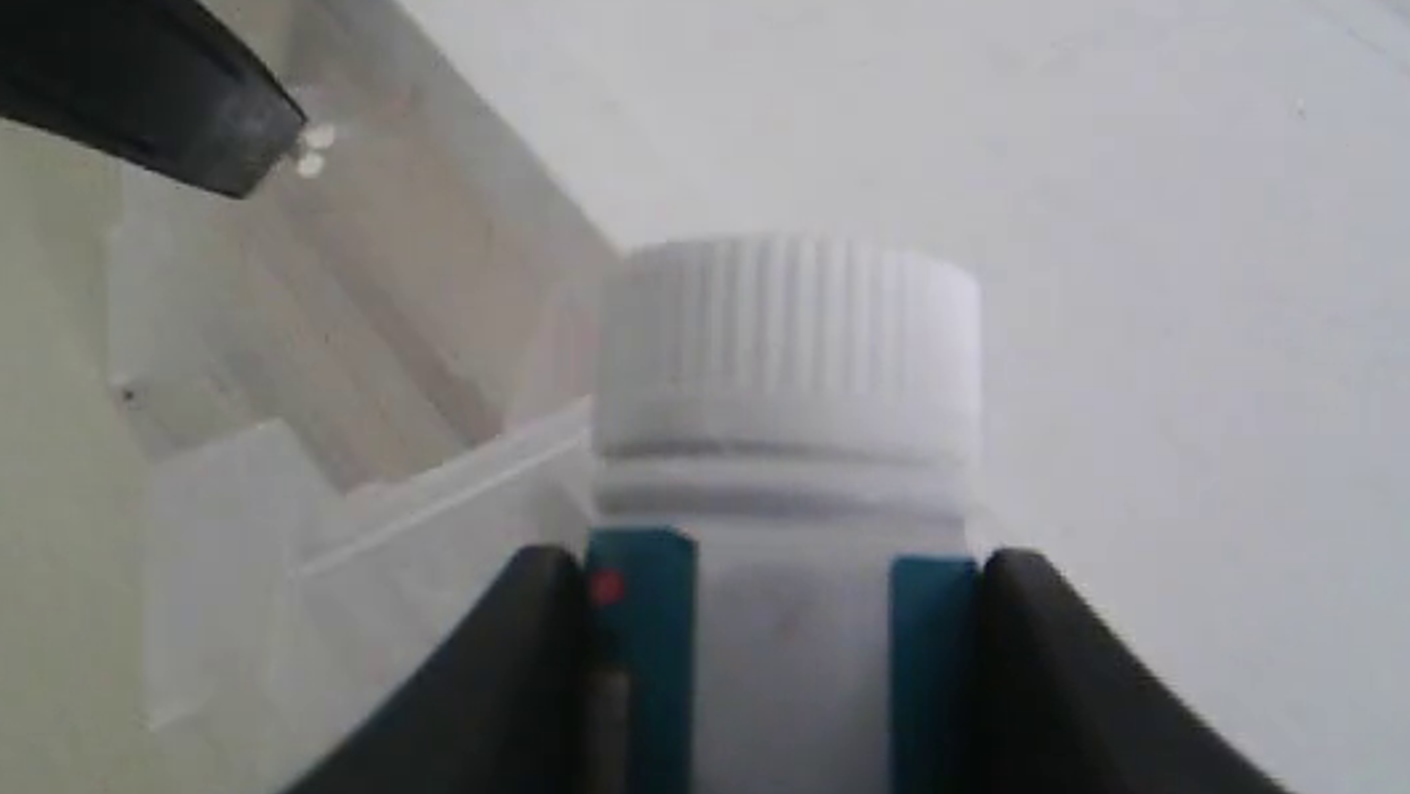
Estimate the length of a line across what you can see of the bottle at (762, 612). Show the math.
Actual span ≈ 2.9 cm
Edge pixels: (591, 612), (967, 614)
Span in pixels = sqrt((967 - 591)^2 + (614 - 612)^2) = 376 px
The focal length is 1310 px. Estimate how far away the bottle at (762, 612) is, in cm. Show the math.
Distance from the camera = focal length * actual span / span in pixels = 1310 * 2.9 / 376 = 10.1 cm
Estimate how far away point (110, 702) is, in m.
0.36
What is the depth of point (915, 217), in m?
0.23
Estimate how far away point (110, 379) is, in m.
0.43
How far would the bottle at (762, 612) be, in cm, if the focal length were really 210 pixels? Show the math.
Distance from the camera = focal length * actual span / span in pixels = 210 * 2.9 / 376 = 1.6 cm
